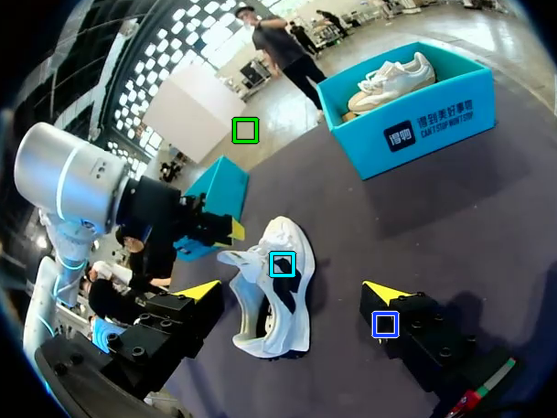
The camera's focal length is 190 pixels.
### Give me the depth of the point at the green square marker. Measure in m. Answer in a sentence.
Seen from the camera, the point at the green square marker lies at a depth of 4.48m.

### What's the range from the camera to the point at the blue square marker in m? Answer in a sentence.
The camera is separated from the point at the blue square marker by 0.07m.

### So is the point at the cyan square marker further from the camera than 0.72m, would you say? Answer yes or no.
no

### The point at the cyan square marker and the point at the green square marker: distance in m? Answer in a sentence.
The straight-line distance between the point at the cyan square marker and the point at the green square marker is 4.71m.

